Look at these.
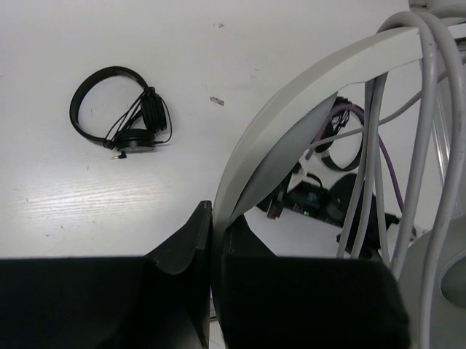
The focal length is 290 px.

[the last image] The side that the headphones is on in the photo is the left.
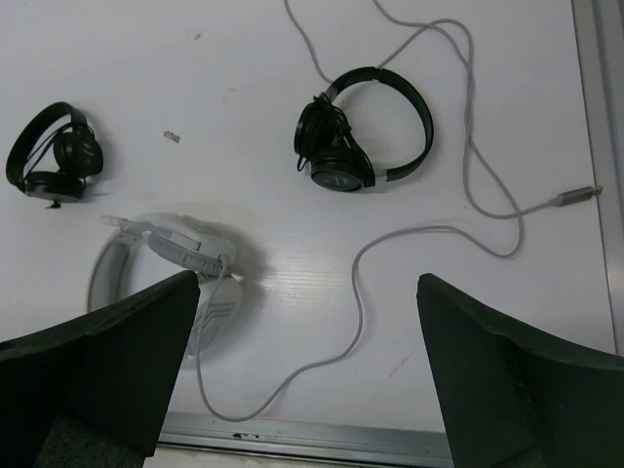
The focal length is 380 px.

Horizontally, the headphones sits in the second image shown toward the left.
